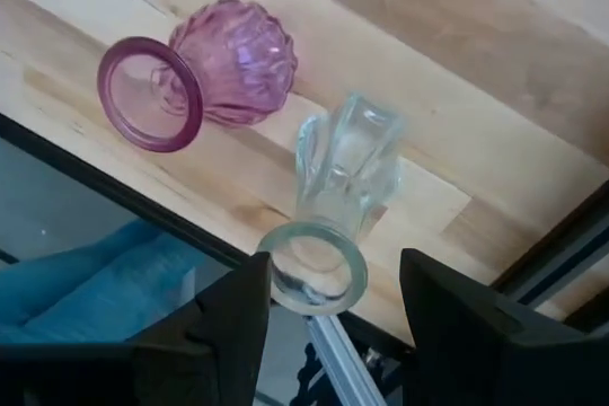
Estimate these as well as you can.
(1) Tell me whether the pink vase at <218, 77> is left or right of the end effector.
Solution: left
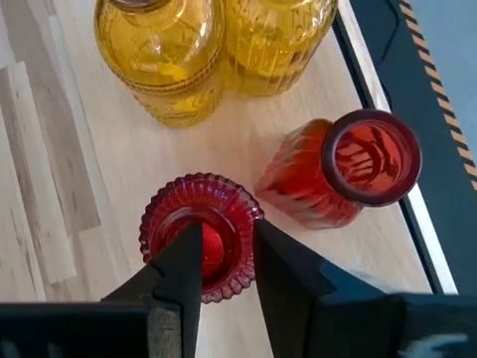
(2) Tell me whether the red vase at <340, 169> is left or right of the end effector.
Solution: right
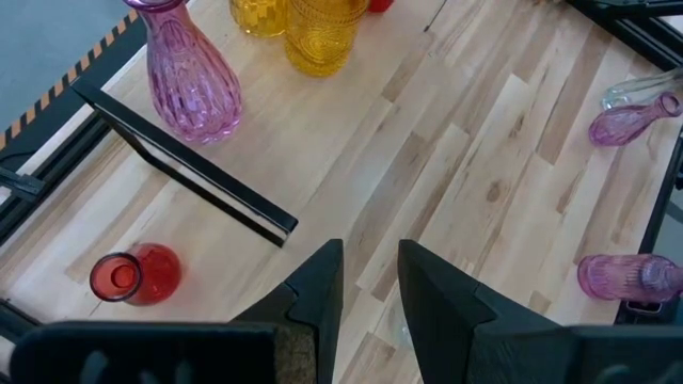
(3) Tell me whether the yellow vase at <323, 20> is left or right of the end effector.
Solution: left
